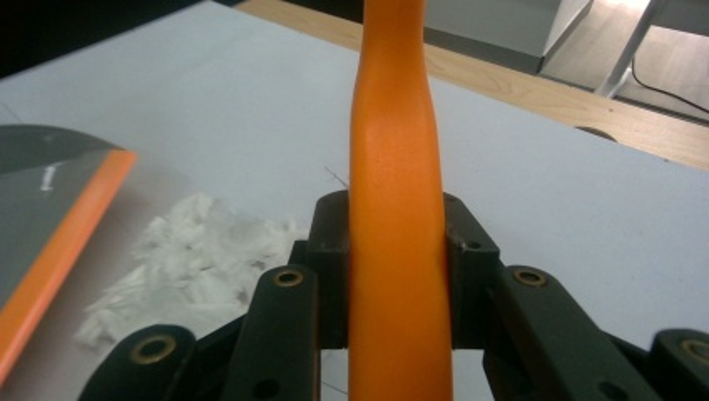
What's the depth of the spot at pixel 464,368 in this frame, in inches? 7.4 inches, roughly.
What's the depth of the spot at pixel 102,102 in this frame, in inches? 14.3 inches, roughly.
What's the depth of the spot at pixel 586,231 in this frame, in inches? 9.5 inches, roughly.
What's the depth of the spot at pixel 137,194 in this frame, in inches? 10.9 inches, roughly.
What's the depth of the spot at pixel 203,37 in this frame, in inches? 17.6 inches, roughly.
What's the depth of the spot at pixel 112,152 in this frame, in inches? 9.4 inches, roughly.
